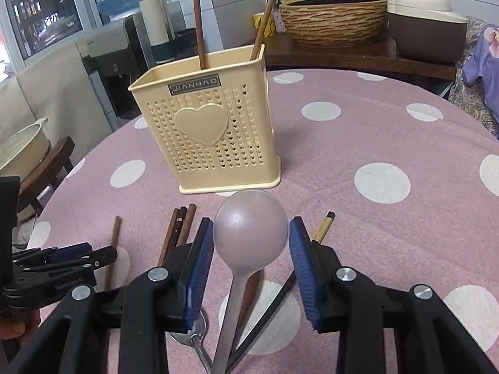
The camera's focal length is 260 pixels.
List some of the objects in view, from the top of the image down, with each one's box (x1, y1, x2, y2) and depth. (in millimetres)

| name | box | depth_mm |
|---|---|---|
| cream plastic utensil basket | [129, 45, 280, 194] | 269 |
| wooden stool | [17, 136, 75, 215] | 472 |
| brown wooden chopstick | [176, 203, 196, 246] | 306 |
| brown wooden chopstick | [234, 269, 263, 344] | 211 |

